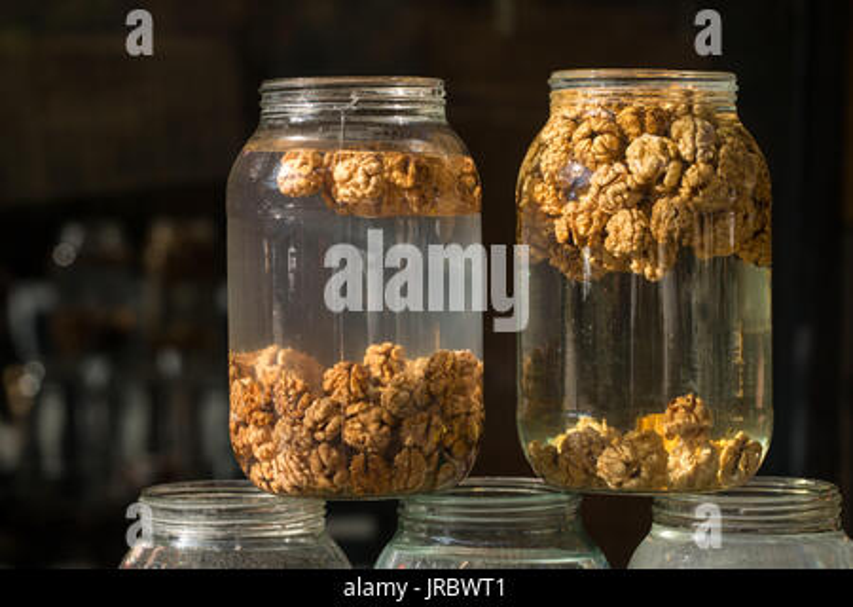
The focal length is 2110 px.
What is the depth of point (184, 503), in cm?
125.8
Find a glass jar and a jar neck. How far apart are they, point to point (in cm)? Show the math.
Glass jar: pixel (647, 287), depth ≈ 125.2 cm
Jar neck: pixel (757, 507), depth ≈ 122.9 cm
Offset across the image ≈ 14.2 cm
Depth offset = 125.2 - 122.9 = 2.3 cm
Straight-line distance = √(offset across the image² + depth offset²) = √(14.2² + 2.3²) = 14.4 cm
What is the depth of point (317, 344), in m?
1.25
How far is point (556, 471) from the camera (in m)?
1.27
